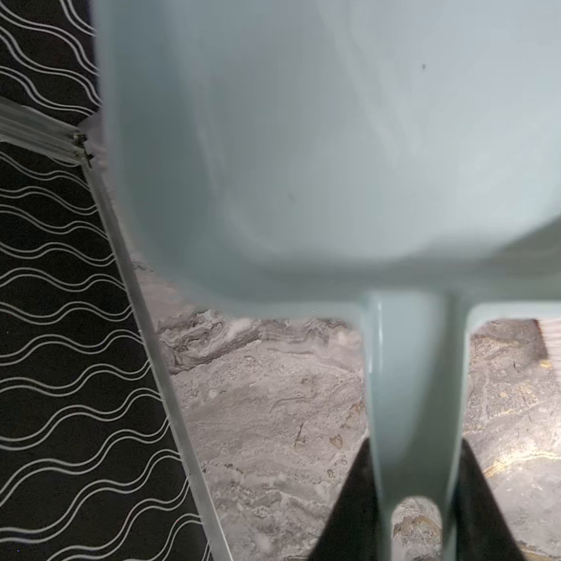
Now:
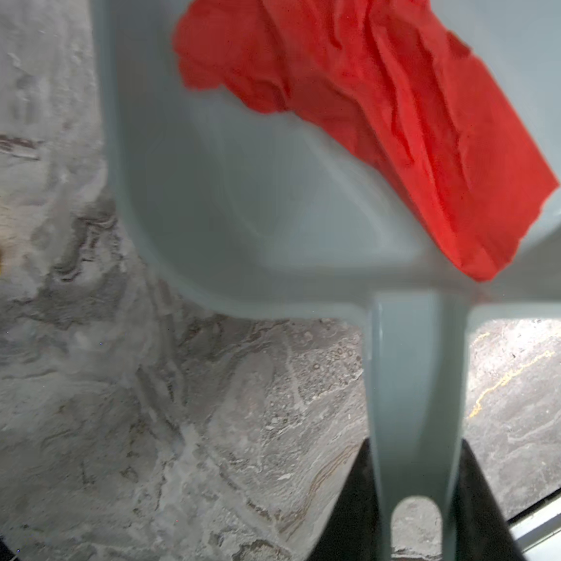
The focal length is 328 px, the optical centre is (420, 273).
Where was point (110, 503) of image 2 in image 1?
[310, 462]
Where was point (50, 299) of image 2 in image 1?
hidden
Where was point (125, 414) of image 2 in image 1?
[352, 397]
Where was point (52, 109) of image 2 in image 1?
hidden
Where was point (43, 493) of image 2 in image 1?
[257, 442]
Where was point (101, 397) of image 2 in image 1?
[338, 381]
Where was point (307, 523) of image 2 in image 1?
hidden
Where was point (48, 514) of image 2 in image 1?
[254, 461]
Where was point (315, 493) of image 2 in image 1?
hidden
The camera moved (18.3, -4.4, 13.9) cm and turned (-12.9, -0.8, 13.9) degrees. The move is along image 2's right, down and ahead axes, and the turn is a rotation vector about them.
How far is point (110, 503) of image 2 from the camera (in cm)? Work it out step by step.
In image 1: (310, 462)
Lens distortion: small, but non-square pixels can throw off triangulation
Depth by eye ≈ 27.6 cm
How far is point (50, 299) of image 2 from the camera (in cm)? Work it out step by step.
In image 1: hidden, so can't triangulate
Depth by eye ≈ 25.0 cm
